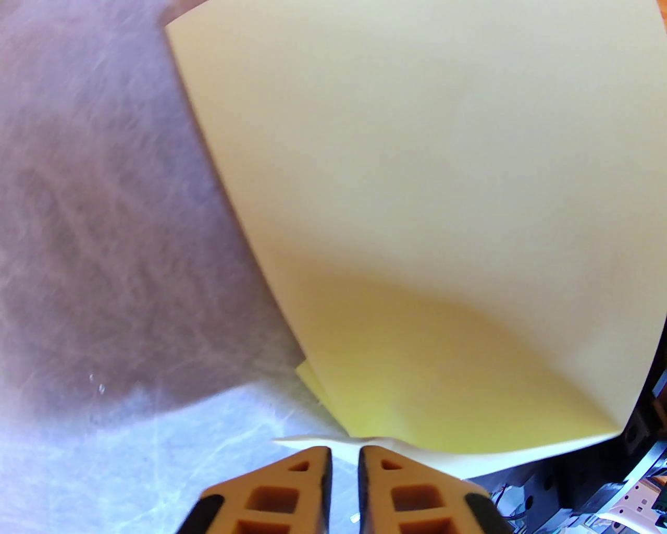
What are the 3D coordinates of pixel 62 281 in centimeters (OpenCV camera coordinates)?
(-6.8, 0.1, 6.7)

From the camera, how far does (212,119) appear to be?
0.245 feet

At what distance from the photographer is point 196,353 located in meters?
0.094

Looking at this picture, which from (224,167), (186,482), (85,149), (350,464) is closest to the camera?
(85,149)

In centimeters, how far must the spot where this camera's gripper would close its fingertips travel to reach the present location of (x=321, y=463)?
1.5

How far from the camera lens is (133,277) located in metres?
0.078

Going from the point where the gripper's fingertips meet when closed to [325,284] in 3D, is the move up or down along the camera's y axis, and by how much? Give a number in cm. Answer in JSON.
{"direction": "up", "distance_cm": 4.4}

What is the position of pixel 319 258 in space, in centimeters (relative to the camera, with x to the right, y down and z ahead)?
(-0.4, -0.6, 9.4)

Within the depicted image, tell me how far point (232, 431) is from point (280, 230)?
7.3 cm

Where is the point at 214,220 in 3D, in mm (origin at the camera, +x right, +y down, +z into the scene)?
(-30, -15, 84)

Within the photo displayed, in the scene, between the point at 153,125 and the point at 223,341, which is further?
the point at 223,341

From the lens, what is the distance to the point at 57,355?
0.071 meters

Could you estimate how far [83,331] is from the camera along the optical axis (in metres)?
0.074

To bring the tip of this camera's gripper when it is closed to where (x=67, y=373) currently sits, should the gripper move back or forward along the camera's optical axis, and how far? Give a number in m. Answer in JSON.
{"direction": "back", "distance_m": 0.018}

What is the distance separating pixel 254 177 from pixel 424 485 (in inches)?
3.32

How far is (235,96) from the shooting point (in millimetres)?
75

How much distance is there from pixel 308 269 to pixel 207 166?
0.039 metres

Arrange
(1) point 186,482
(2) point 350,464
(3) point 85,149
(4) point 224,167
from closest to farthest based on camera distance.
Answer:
(3) point 85,149, (4) point 224,167, (1) point 186,482, (2) point 350,464

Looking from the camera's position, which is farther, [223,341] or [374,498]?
[223,341]

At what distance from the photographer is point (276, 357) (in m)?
0.110

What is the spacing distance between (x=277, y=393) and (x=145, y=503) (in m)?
0.078

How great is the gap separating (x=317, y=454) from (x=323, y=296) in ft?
0.144

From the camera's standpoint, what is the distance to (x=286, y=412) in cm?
12.1

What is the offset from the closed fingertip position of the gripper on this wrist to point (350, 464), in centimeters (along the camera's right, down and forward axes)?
(1.3, 4.6, 6.4)

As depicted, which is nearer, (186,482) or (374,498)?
(374,498)

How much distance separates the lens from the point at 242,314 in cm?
9.8

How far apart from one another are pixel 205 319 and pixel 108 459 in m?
0.067
